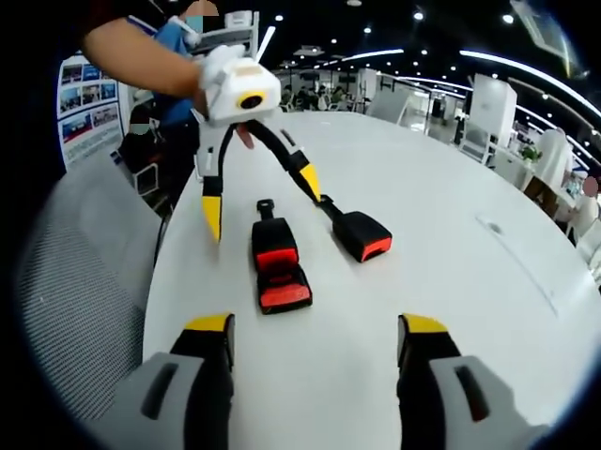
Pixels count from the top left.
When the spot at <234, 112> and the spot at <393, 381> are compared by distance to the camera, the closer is the spot at <393, 381>.
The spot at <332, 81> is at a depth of 5001 mm.
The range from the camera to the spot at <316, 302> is 191 mm.
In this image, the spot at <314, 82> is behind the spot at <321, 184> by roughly 4620 mm.
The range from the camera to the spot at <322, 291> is 201 mm.
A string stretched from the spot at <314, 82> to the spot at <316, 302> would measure 6761 mm.
